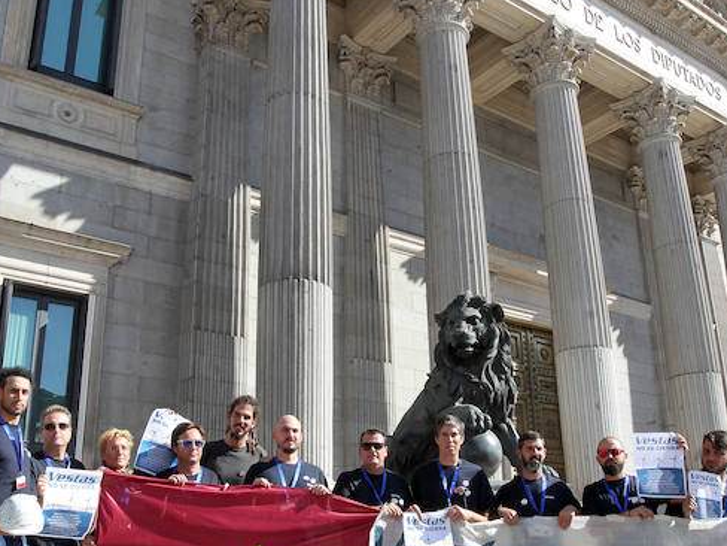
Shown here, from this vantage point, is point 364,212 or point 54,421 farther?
point 364,212

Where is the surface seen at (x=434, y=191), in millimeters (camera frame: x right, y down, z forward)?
(1297, -1487, 14610)

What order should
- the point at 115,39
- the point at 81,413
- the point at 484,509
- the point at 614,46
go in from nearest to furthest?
the point at 484,509
the point at 81,413
the point at 115,39
the point at 614,46

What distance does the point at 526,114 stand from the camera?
22837mm

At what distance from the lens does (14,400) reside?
4.89 m

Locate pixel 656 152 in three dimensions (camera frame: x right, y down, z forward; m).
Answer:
(7.29, -2.97, 19.90)

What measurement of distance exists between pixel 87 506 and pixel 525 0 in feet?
51.3

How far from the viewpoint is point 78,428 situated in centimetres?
1256

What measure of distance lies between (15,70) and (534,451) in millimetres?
11617

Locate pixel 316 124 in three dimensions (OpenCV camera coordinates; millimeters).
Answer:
(-790, -2448, 13137)

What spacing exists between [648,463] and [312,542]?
2575 mm

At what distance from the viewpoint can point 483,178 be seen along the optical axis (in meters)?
20.8

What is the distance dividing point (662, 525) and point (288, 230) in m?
7.78

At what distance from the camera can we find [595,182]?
951 inches

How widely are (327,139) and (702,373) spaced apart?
10220 millimetres

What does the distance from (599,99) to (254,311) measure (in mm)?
13160

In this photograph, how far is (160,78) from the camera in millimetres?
15575

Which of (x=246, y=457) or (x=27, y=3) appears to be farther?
(x=27, y=3)

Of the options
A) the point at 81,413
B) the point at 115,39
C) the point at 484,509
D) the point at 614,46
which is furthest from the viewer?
the point at 614,46

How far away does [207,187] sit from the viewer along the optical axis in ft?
49.0

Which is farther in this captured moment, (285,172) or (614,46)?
(614,46)

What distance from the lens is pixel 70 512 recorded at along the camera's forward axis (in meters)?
4.89

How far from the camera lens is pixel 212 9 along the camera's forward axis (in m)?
16.3
